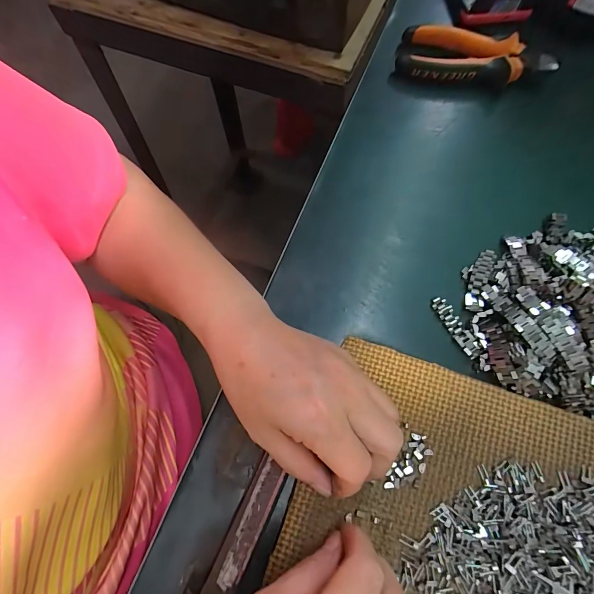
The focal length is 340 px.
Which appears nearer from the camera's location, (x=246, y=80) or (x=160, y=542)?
(x=160, y=542)

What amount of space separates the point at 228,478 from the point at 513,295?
9.79 inches

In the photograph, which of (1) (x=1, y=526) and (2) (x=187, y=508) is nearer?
(1) (x=1, y=526)

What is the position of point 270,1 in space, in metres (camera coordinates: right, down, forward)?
(-0.028, -0.311, 0.353)

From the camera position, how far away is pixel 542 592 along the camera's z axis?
0.665 ft

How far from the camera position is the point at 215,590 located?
19.8cm

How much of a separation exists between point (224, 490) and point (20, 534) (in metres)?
0.114

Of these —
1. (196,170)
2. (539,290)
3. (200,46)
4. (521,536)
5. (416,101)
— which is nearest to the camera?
(521,536)

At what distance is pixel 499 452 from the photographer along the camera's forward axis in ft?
0.764

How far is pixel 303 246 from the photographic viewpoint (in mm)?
293

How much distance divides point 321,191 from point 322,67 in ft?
0.545

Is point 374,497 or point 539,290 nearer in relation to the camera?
point 374,497

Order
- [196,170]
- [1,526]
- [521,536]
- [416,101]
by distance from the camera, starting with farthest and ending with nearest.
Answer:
[196,170] → [416,101] → [521,536] → [1,526]

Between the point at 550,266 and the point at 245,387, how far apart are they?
24.5 cm

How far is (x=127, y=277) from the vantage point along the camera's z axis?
27.9cm

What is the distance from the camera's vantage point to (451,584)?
20.9 centimetres

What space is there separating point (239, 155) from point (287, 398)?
110.5 cm

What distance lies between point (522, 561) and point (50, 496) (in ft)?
0.882

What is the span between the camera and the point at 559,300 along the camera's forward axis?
24.5cm

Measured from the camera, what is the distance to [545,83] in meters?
0.336

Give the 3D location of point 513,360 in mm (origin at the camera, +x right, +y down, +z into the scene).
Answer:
(153, 45, 238)

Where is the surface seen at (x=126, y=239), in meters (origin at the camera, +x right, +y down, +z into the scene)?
(-0.139, -0.047, 0.274)

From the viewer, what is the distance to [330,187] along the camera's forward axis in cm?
31.1
